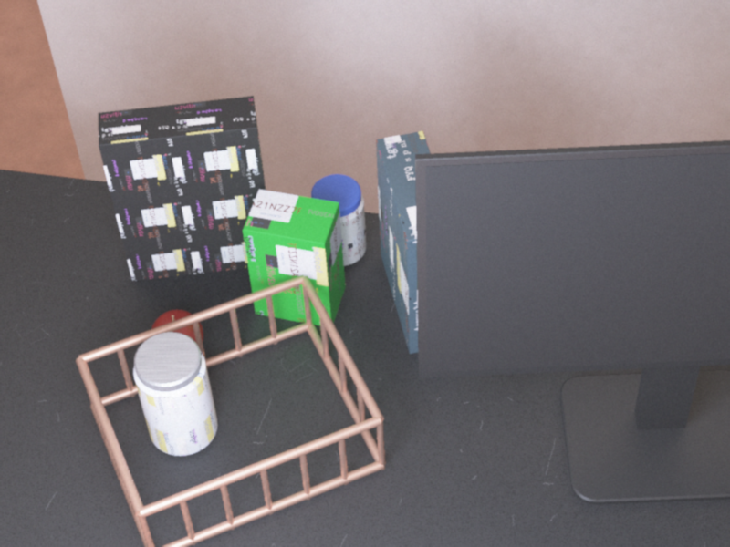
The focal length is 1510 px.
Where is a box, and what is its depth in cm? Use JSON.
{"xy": [182, 183], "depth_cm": 177.7}
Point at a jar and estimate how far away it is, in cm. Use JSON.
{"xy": [175, 393], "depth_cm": 164.3}
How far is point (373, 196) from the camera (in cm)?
247.4
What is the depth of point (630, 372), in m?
1.791
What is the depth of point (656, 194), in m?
1.397
